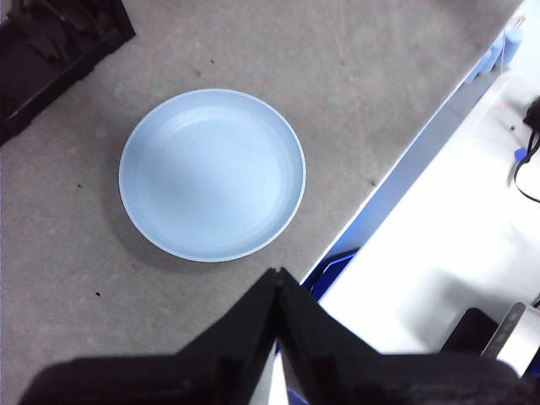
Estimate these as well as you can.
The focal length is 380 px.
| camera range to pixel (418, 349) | 39.1 cm |
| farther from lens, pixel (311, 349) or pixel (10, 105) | pixel (10, 105) |
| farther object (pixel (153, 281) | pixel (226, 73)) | pixel (226, 73) |
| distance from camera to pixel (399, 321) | 39.8 cm |
